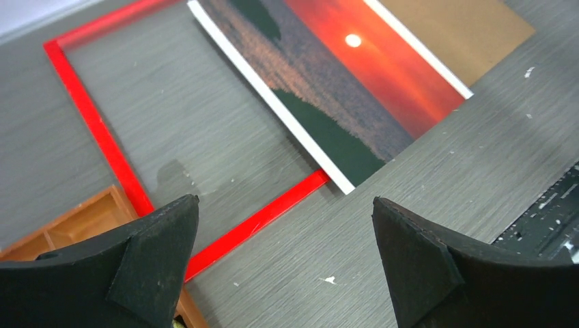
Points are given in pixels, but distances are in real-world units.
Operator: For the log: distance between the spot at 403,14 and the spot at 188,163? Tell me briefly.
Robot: The distance is about 45.8cm.
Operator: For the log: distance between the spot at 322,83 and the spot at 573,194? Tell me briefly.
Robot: The distance is about 41.2cm.
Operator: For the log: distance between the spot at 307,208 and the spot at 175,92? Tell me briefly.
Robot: The distance is about 27.2cm.
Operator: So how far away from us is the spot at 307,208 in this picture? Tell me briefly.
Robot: It's about 41.2cm away.
